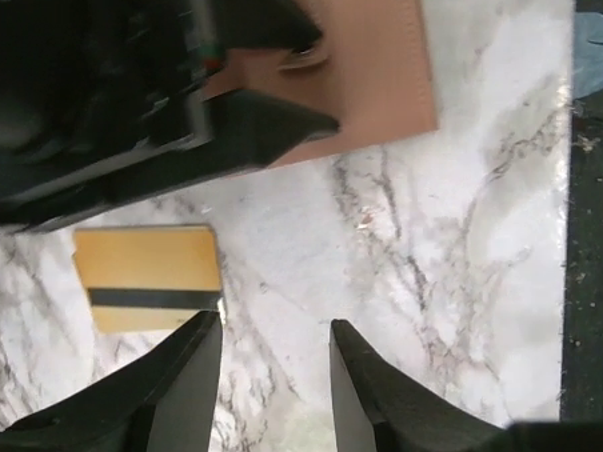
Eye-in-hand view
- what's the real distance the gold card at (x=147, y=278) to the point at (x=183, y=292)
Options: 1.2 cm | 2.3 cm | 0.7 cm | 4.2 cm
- 2.3 cm
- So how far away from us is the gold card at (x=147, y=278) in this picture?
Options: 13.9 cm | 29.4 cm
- 29.4 cm
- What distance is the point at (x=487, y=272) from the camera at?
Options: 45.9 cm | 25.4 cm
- 25.4 cm
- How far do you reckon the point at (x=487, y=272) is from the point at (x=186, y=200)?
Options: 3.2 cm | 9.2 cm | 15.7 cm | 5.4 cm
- 15.7 cm
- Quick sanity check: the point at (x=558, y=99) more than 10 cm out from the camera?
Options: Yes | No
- Yes
